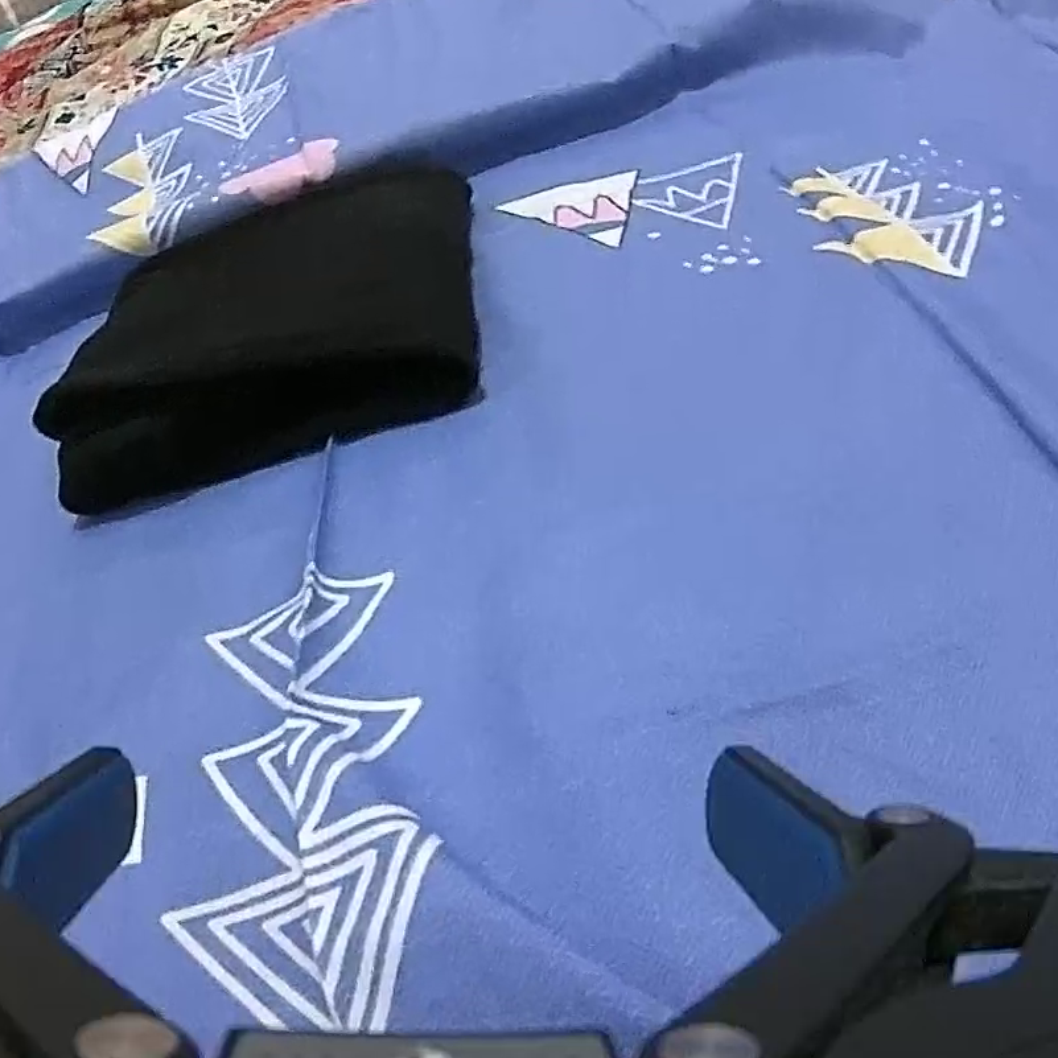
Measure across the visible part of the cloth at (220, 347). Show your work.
Real size: about 20.8 cm
Edge pixels: (38, 403), (469, 273)
Apparent size = sqrt((469 - 38)^2 + (403 - 273)^2) = 450 px
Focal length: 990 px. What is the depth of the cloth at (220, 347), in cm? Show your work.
Distance from the camera = focal length * real size / apparent size = 990 * 20.8 / 450 = 45.8 cm
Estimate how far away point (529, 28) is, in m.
0.620
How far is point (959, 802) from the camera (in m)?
0.199
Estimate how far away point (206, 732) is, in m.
0.317
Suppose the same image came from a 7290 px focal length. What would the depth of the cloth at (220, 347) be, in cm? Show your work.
Distance from the camera = focal length * real size / apparent size = 7290 * 20.8 / 450 = 337.0 cm
